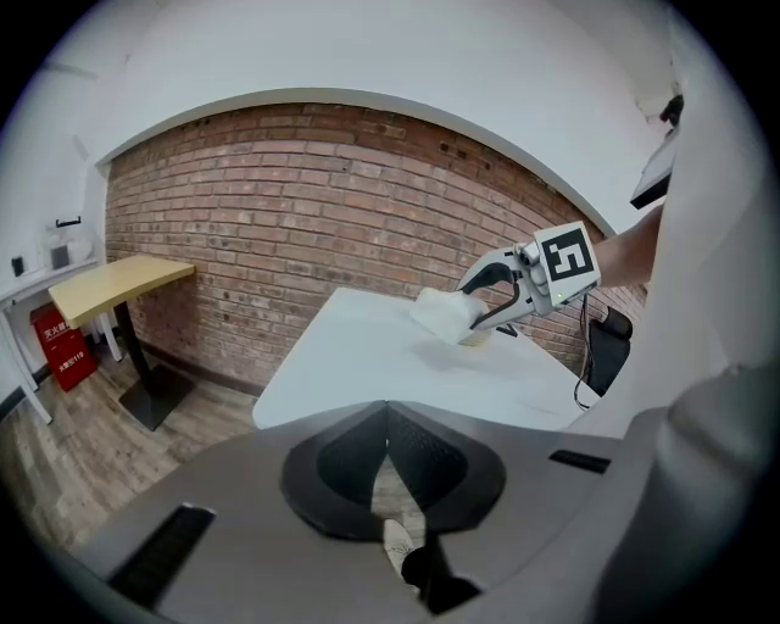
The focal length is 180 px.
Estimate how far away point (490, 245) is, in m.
0.707
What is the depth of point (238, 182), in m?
0.531
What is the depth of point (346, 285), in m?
0.730
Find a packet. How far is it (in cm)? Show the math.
Location: (445, 316)
Edge pixels: (409, 311), (476, 320)
Size in pixels = sqrt((476 - 409)^2 + (320 - 311)^2) = 68 px
Actual size ≈ 10.3 cm
Depth = focal length * actual size / size in pixels = 180 * 10.3 / 68 = 27.3 cm
